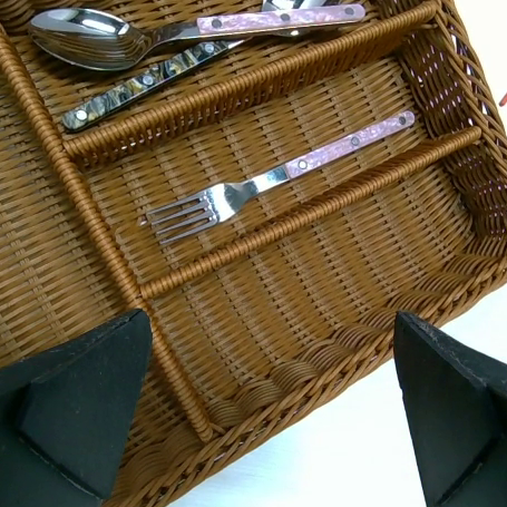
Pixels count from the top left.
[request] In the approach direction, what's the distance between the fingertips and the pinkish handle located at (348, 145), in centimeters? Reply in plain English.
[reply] The along-axis distance from the fingertips to the pinkish handle located at (348, 145) works out to 18.7 centimeters.
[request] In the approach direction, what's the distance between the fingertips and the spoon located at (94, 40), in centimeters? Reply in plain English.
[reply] The along-axis distance from the fingertips to the spoon located at (94, 40) works out to 18.0 centimeters.
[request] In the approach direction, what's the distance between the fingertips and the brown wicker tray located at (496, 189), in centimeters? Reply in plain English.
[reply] The along-axis distance from the fingertips to the brown wicker tray located at (496, 189) works out to 16.8 centimeters.
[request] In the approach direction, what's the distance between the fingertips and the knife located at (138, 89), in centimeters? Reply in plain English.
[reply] The along-axis distance from the fingertips to the knife located at (138, 89) works out to 17.6 centimeters.
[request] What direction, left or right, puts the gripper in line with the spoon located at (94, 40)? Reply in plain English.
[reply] Horizontally, the spoon located at (94, 40) is offset from the gripper to the left.
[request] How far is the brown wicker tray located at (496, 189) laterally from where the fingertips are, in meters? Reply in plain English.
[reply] The sideways correction needed to align the end effector with the brown wicker tray located at (496, 189) is 0.159 meters to the right.
